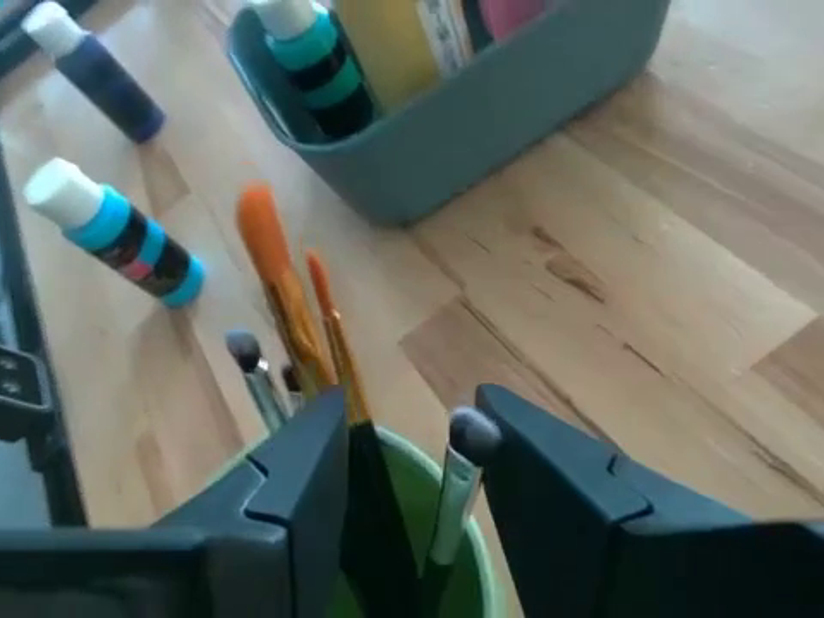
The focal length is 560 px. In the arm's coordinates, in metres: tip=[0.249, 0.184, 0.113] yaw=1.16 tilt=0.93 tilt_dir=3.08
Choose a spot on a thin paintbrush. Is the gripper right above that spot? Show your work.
Thin paintbrush: pixel (378, 557)
Where the gripper would land: (535, 501)
Error right in the picture: about -0.018 m
Error up in the picture: about -0.025 m
Picture right, in the arm's axes = (cos(yaw), sin(yaw)) = (cos(1.16), sin(1.16)) = (0.399, 0.917)
Picture up, in the arm's axes = (-sin(yaw), cos(yaw)) = (-0.917, 0.399)
Move = error right * picture right + error up * picture up = -0.018 * (0.399, 0.917) + (-0.025) * (-0.917, 0.399) = (0.016, -0.026) m
Goal = tip + move = (0.249, 0.184) + (0.016, -0.026) = (0.265, 0.158) m
Length of the move = sqrt(0.016^2 + (-0.026)^2) = 0.031 m
Lined up (within 0.02 m)? 0.031 >= 0.02, so no
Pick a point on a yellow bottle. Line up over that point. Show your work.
Yellow bottle: pixel (412, 67)
Where the gripper would land: (535, 501)
Error right in the picture: about -0.014 m
Error up in the picture: about 0.163 m
Picture right, in the arm's axes = (cos(yaw), sin(yaw)) = (cos(1.16), sin(1.16)) = (0.399, 0.917)
Picture up, in the arm's axes = (-sin(yaw), cos(yaw)) = (-0.917, 0.399)
Move = error right * picture right + error up * picture up = -0.014 * (0.399, 0.917) + 0.163 * (-0.917, 0.399) = (-0.155, 0.052) m
Goal = tip + move = (0.249, 0.184) + (-0.155, 0.052) = (0.094, 0.236) m
Length of the move = sqrt((-0.155)^2 + 0.052^2) = 0.163 m
Lined up before the move (within 0.02 m)? 0.163 >= 0.02, so no
